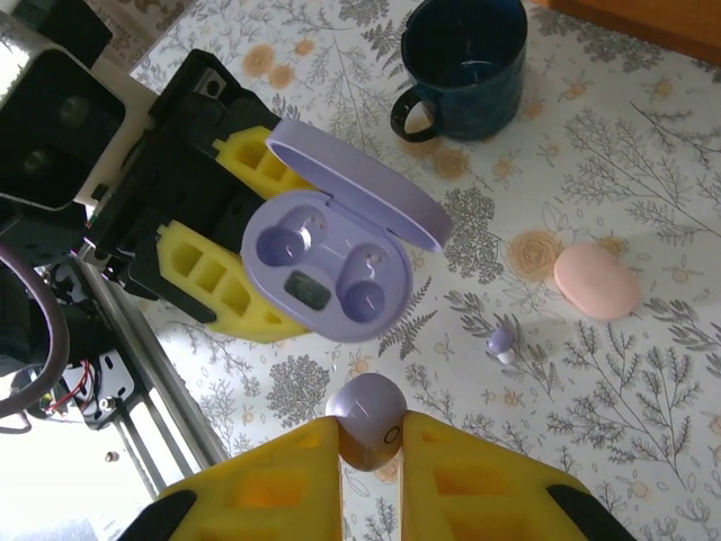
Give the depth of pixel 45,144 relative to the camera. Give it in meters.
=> about 0.121 meters
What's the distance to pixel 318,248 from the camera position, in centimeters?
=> about 14.4 centimeters
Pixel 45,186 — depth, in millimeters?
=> about 128 millimeters
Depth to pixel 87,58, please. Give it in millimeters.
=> about 131 millimeters
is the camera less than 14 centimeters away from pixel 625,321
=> no
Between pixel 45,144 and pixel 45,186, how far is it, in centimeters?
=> about 1.4 centimeters
